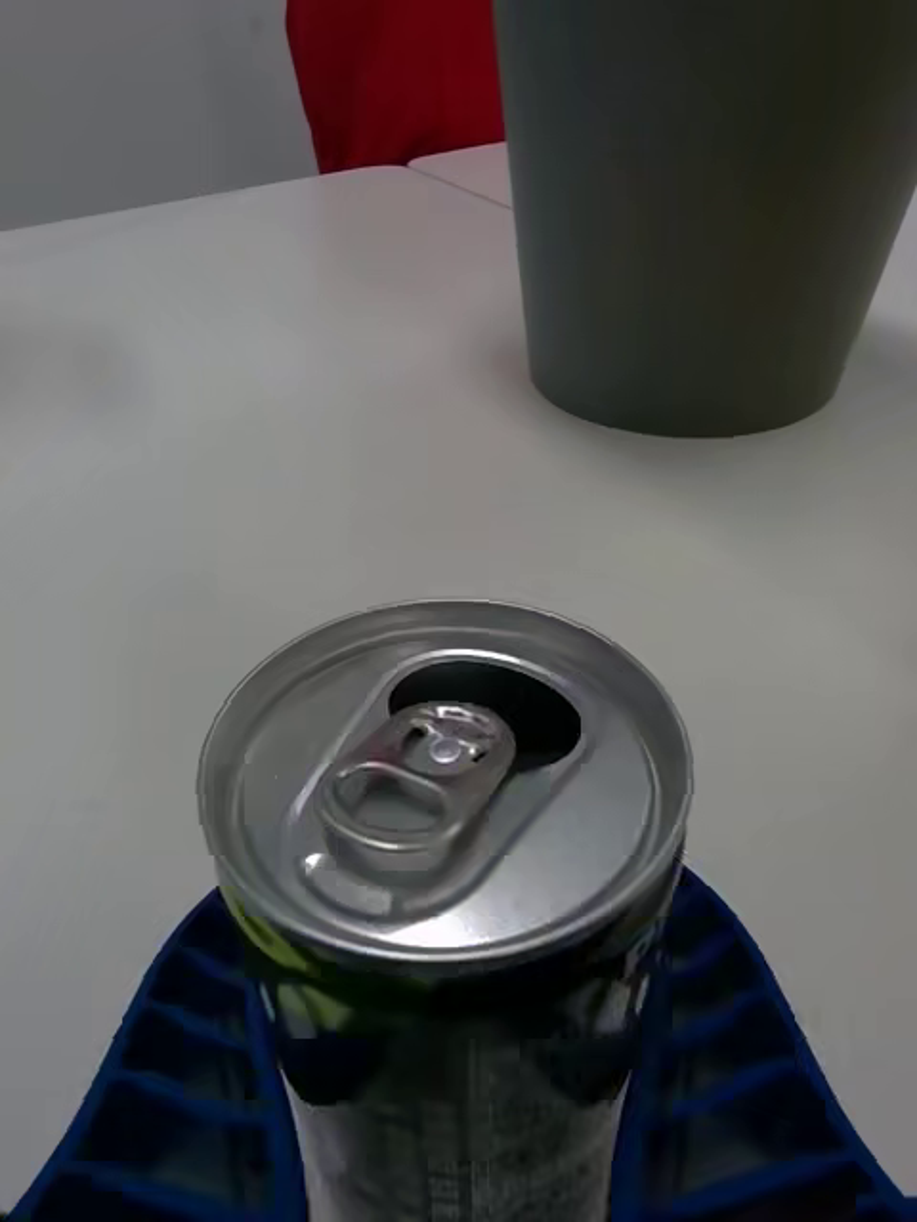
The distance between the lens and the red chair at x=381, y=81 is 0.864 m.
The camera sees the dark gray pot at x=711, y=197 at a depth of 0.270 m.
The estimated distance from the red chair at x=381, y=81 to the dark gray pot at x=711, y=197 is 0.780 m.
